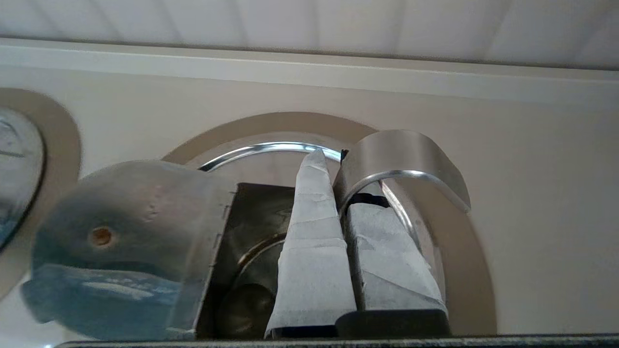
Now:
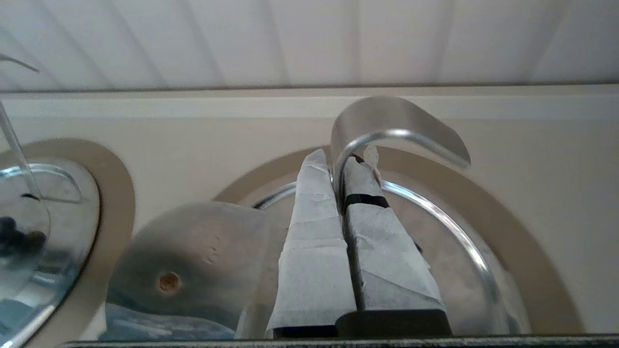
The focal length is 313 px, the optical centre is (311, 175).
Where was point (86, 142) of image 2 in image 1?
[33, 93]
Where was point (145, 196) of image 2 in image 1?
[93, 153]
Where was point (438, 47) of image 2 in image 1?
[397, 17]
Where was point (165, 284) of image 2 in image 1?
[96, 239]
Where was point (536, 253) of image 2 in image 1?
[466, 227]
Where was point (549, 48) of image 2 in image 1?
[504, 27]
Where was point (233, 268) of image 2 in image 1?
[171, 227]
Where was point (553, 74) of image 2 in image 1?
[507, 54]
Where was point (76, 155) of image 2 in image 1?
[21, 106]
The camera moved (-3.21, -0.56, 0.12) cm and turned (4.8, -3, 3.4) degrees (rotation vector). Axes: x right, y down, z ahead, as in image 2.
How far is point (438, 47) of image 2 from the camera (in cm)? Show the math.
Match in image 1: (397, 17)
Lens distortion: small
Corrected for the turn = (397, 17) rotated by (-4.8, 3, -3.4) degrees = (403, 41)
Disparity in x = 403 − 438 = -35 px
Pixels from centre = 403 − 311 = 92 px
Depth = (focal length × move right − pixels from centre × move ahead) ÷ disparity = (313 × (-3.21) − 92 × 0.12) ÷ (-35) = (-1004.73 − 11.04) ÷ (-35) = -1015.77 ÷ (-35) = 29.0 cm
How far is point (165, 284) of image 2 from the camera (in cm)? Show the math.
Match in image 1: (96, 239)
Lens distortion: small
Corrected for the turn = (96, 239) rotated by (-4.8, 3, -3.4) degrees = (120, 276)
Disparity in x = 120 − 165 = -45 px
Pixels from centre = 120 − 311 = -191 px
Depth = (focal length × move right − pixels from centre × move ahead) ÷ disparity = (313 × (-3.21) − (-191) × 0.12) ÷ (-45) = (-1004.73 − (-22.92)) ÷ (-45) = -981.81 ÷ (-45) = 21.8 cm
